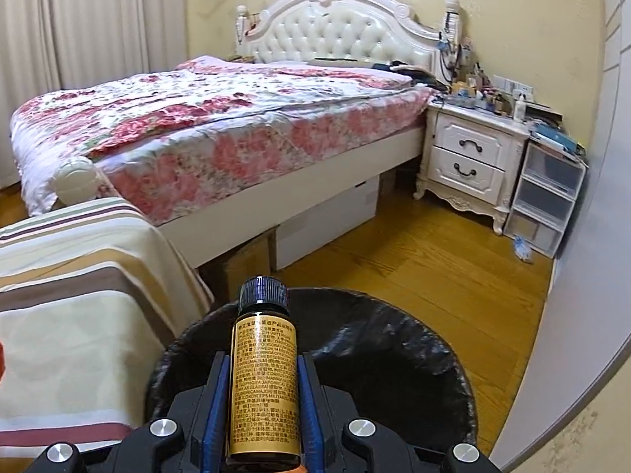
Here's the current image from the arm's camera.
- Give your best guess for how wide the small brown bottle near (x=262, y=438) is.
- 21 mm
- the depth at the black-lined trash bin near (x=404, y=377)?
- 308 mm
